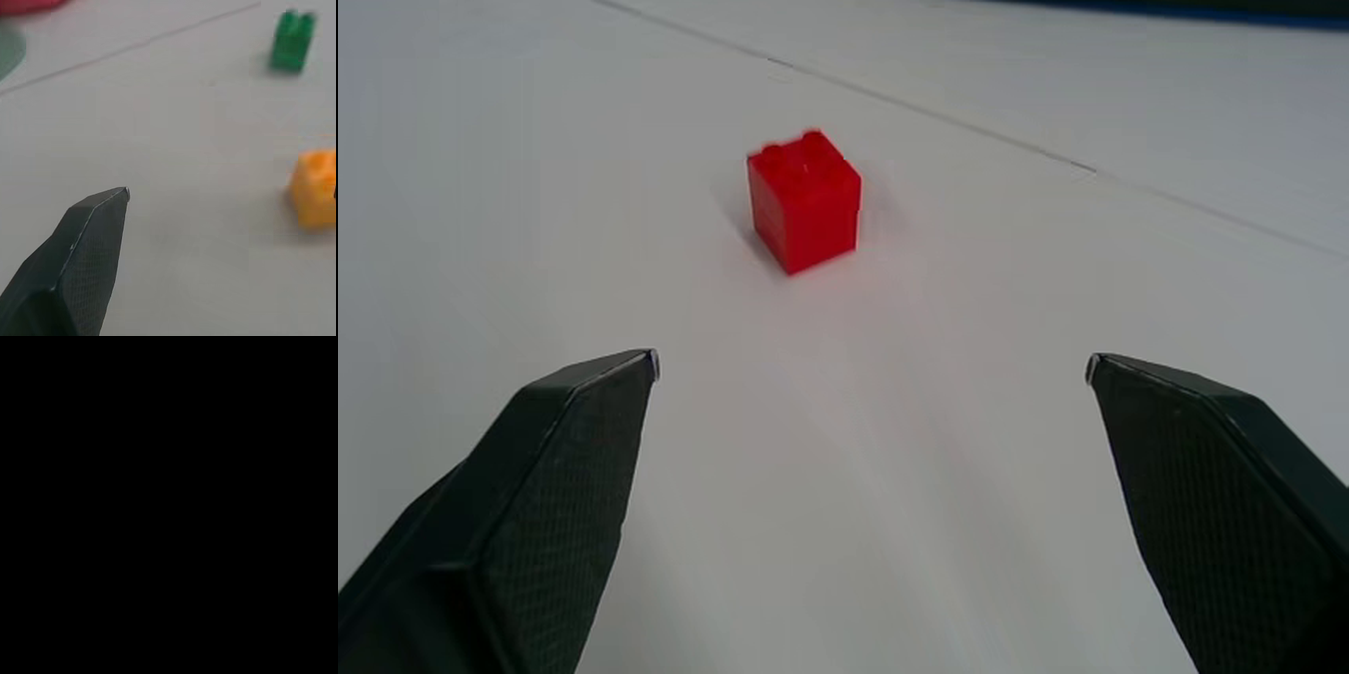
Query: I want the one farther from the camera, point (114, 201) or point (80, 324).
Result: Point (114, 201).
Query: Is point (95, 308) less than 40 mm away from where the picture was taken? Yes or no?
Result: No.
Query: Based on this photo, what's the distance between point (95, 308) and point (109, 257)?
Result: 14 mm.
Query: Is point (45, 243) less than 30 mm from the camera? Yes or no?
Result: No.
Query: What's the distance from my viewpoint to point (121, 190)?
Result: 100 mm.
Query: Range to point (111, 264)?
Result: 83 mm.
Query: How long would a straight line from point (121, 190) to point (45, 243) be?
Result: 36 mm.
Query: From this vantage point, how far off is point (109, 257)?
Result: 82 mm.
